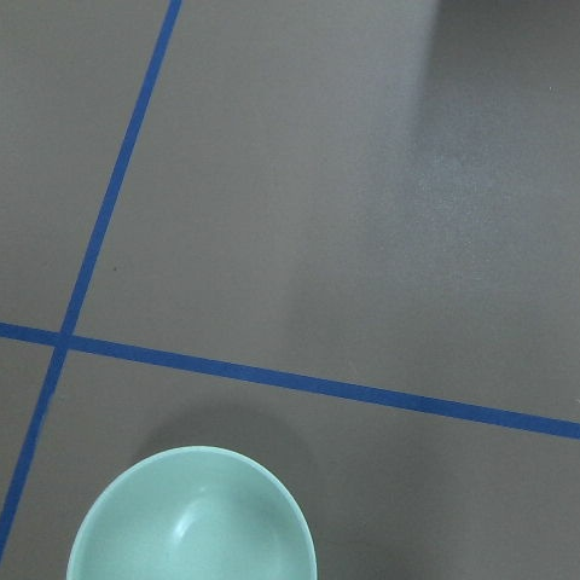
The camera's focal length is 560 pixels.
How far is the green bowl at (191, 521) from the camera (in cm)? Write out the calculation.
Actual size: about 12.2 cm
Edges: (87, 512), (302, 512)
Size in pixels = 302 - 87 = 215 px
Depth = focal length * actual size / size in pixels = 560 * 12.2 / 215 = 31.8 cm
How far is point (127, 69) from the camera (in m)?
0.442
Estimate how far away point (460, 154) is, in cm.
40.8
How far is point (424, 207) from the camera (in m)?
0.399
